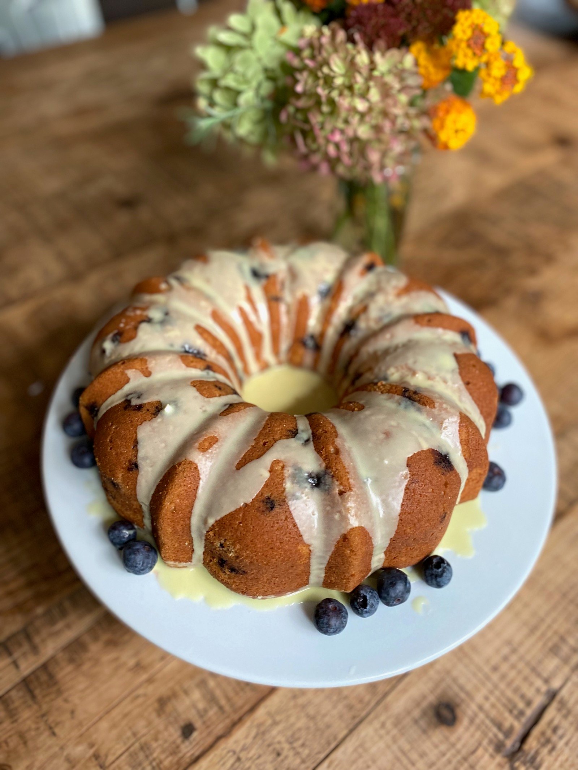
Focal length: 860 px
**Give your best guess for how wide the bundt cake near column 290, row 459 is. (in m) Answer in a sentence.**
For the bundt cake near column 290, row 459, the width is 0.241 meters.

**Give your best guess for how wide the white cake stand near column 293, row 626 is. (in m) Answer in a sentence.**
For the white cake stand near column 293, row 626, the width is 0.262 meters.

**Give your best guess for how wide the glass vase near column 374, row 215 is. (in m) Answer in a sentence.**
For the glass vase near column 374, row 215, the width is 0.074 meters.

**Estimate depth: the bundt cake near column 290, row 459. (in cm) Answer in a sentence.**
In this image, the depth of the bundt cake near column 290, row 459 is roughly 48.1 centimeters.

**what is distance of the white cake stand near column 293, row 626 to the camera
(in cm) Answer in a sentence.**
The estimated depth of the white cake stand near column 293, row 626 from the camera is 48.4 centimeters.

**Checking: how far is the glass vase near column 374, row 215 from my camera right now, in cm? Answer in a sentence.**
From the viewpoint of this photo, the glass vase near column 374, row 215 is 67.5 centimeters away.

